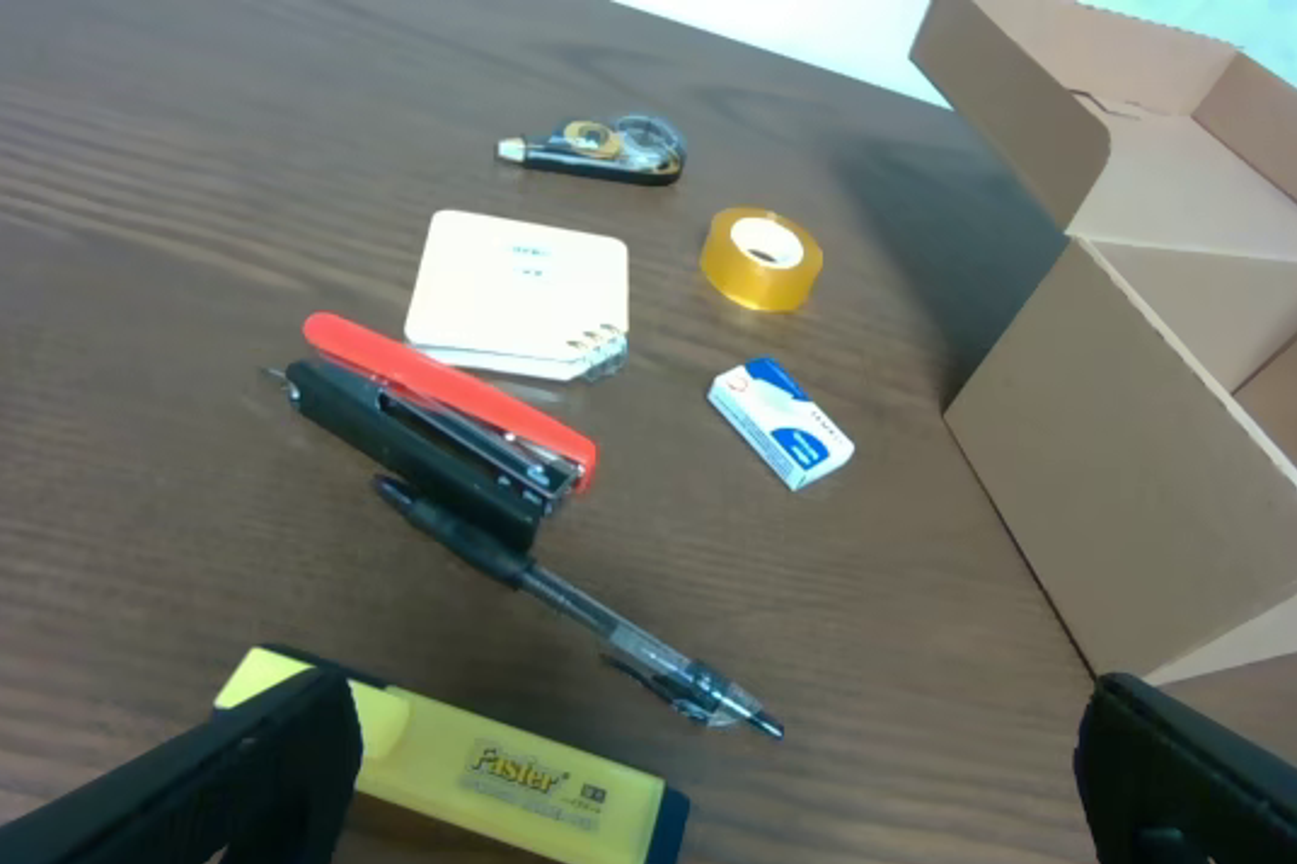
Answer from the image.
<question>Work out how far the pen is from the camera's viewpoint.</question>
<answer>~0.233 m.</answer>
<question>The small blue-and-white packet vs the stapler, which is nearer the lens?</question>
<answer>The stapler.</answer>
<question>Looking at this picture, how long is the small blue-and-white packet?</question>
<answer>~0.055 m.</answer>
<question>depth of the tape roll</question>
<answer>~0.362 m.</answer>
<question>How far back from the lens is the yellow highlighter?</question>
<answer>~0.189 m.</answer>
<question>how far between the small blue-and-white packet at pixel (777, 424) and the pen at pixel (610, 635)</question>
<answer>~0.105 m.</answer>
